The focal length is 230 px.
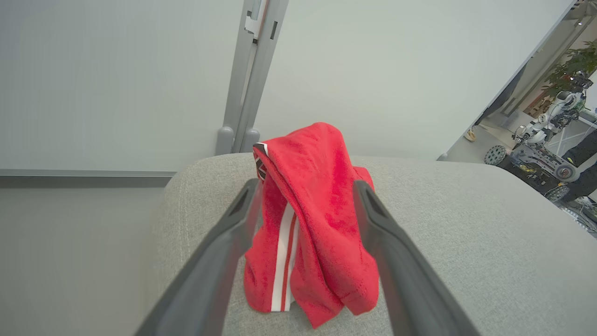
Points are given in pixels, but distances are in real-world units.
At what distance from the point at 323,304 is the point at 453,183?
0.452m

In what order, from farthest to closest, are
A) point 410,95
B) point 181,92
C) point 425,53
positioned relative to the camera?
1. point 410,95
2. point 425,53
3. point 181,92

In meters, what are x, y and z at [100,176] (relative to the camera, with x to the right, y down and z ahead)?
(-0.487, 0.023, 0.542)

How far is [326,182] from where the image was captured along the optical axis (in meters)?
0.201

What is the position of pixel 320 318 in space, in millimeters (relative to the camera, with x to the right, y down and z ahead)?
(17, 118, 175)

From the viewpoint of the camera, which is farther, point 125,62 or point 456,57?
point 456,57

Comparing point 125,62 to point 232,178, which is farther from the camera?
point 125,62

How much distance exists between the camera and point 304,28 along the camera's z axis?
49.2 cm

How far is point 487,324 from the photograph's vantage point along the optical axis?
0.229 metres

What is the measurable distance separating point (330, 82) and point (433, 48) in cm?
32.5

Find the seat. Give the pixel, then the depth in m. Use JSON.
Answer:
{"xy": [466, 242], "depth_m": 0.328}

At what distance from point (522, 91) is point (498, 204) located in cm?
426.6

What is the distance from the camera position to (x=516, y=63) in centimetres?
80.5

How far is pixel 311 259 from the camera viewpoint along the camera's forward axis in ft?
0.533

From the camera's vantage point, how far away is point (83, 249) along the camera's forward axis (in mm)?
460

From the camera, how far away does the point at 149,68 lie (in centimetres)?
43.8

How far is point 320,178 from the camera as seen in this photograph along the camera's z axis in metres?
0.195

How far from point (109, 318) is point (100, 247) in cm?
15.5
